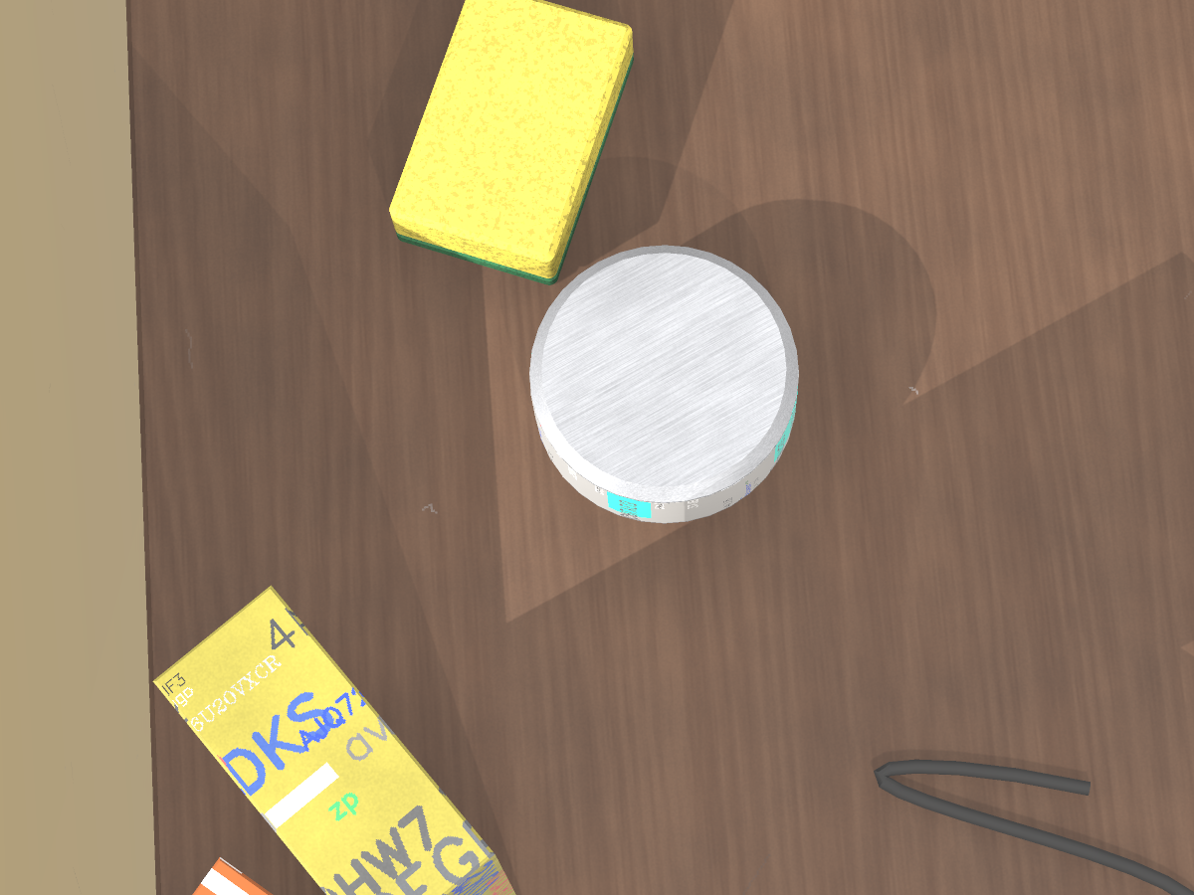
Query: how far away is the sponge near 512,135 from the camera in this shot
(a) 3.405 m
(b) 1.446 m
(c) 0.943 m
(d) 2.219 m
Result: (c)
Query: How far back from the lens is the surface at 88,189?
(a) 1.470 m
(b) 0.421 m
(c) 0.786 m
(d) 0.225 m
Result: (a)
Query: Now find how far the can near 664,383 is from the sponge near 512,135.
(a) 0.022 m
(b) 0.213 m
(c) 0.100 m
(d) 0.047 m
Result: (c)
